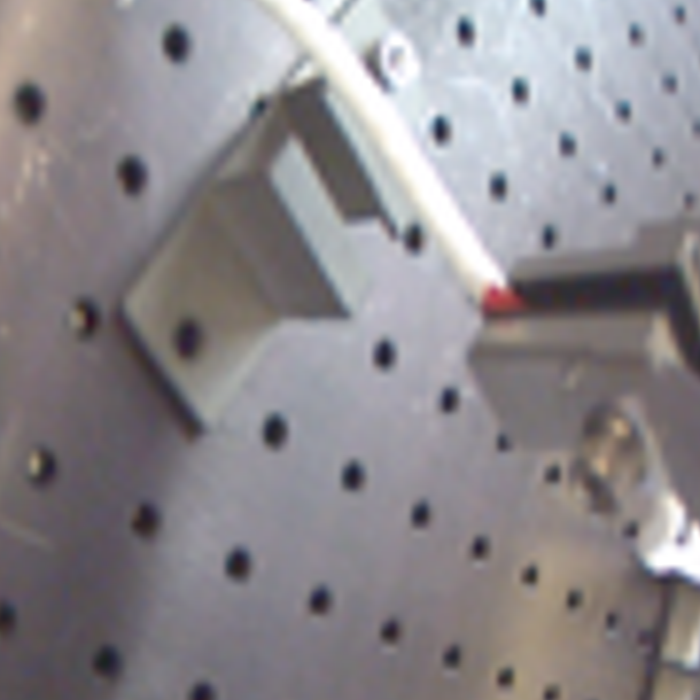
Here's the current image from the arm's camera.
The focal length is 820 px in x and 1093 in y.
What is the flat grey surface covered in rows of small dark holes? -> It is a metal plate with a grid of holes, like an optical breadboard.
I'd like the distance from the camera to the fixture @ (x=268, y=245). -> 6.6in.
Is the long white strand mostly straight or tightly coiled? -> Mostly straight
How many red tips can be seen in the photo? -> One
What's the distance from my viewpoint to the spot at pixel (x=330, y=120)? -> 6.6in.
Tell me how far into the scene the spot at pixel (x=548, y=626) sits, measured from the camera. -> 9.9in.
